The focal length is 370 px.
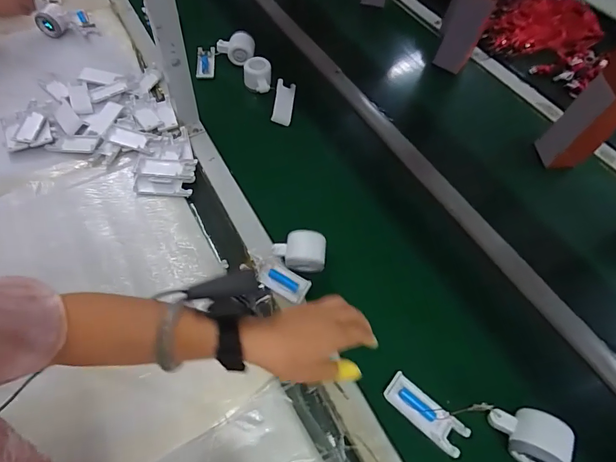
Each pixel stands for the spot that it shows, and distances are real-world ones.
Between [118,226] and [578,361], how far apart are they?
2.721 ft

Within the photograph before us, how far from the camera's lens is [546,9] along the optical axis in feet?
3.13

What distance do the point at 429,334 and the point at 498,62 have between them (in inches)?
25.38

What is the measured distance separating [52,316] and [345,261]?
60.5 cm

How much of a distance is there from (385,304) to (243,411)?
1.445 feet

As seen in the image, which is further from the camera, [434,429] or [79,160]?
[79,160]

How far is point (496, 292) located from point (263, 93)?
624mm

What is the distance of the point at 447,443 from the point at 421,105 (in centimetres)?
76.9

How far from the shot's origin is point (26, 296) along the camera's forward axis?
0.31m

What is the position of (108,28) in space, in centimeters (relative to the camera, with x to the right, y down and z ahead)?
(-48.9, -49.6, 84.2)

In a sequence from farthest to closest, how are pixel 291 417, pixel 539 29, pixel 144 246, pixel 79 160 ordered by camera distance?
pixel 539 29 → pixel 79 160 → pixel 144 246 → pixel 291 417

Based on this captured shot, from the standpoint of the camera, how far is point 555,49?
91.3cm

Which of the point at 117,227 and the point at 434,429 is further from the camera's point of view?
the point at 117,227

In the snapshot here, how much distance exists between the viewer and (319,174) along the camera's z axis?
769 mm

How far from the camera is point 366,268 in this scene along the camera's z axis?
0.84 metres

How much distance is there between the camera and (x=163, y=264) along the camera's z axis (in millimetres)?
576

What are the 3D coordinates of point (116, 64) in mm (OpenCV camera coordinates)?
(-415, -359, 749)

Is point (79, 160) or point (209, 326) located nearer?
point (209, 326)

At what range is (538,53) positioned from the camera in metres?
0.91

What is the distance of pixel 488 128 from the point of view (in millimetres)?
883

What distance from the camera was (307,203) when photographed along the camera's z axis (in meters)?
0.78

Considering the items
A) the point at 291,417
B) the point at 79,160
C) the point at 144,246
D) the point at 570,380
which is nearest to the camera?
the point at 291,417

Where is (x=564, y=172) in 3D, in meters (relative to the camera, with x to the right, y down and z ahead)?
(0.493, -0.116, 0.782)
